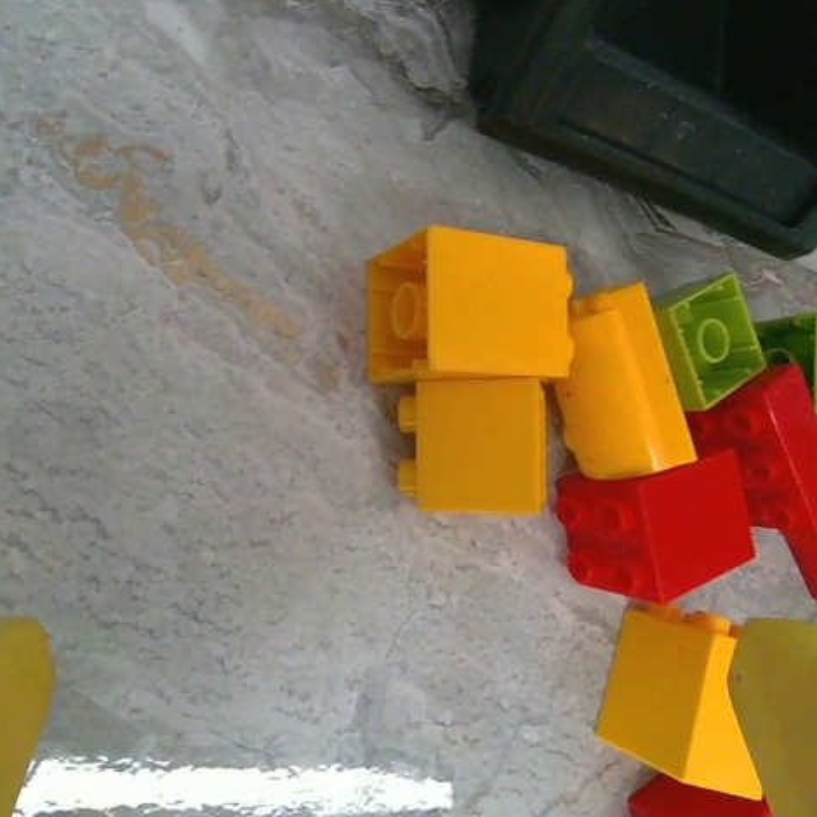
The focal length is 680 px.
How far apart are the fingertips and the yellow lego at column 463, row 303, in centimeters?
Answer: 8.1 cm.
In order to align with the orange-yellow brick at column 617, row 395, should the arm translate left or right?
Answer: Right.
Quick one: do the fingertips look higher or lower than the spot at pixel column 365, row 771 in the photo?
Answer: Higher.
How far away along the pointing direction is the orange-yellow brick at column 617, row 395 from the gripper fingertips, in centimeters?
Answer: 8.8 cm.
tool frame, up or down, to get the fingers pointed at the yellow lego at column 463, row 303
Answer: Up.
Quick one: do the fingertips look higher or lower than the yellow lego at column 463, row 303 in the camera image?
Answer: Lower.
